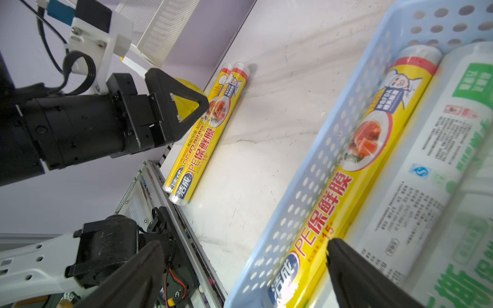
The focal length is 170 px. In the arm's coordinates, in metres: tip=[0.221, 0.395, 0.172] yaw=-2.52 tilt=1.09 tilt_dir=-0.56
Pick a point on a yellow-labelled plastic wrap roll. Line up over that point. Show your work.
Yellow-labelled plastic wrap roll: pixel (300, 273)
Spot straight below the gripper: (309, 251)
Offset right in the image ≈ -0.013 m
Offset up in the image ≈ -0.018 m
Image right, in the arm's axes = (cos(yaw), sin(yaw)) = (cos(-2.52), sin(-2.52)) = (-0.813, -0.582)
Image up, in the arm's axes = (-sin(yaw), cos(yaw)) = (0.582, -0.813)
Move = offset right * image right + offset up * image up = -0.013 * (-0.813, -0.582) + (-0.018) * (0.582, -0.813) = (0.000, 0.022) m
Target = tip + move = (0.221, 0.395) + (0.000, 0.022) = (0.221, 0.417) m
Length of the move = sqrt(0.000^2 + 0.022^2) = 0.022 m
Already lined up (within 0.02 m)? 0.022 >= 0.02, so no
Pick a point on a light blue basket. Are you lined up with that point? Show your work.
Light blue basket: pixel (445, 23)
Spot straight below the gripper: (309, 251)
Offset right in the image ≈ 0.161 m
Offset up in the image ≈ 0.171 m
Image right, in the arm's axes = (cos(yaw), sin(yaw)) = (cos(-2.52), sin(-2.52)) = (-0.813, -0.582)
Image up, in the arm's axes = (-sin(yaw), cos(yaw)) = (0.582, -0.813)
Move = offset right * image right + offset up * image up = 0.161 * (-0.813, -0.582) + 0.171 * (0.582, -0.813) = (-0.031, -0.233) m
Target = tip + move = (0.221, 0.395) + (-0.031, -0.233) = (0.190, 0.162) m
Length of the move = sqrt((-0.031)^2 + (-0.233)^2) = 0.235 m
Lined up (within 0.02 m)? 0.235 >= 0.02, so no
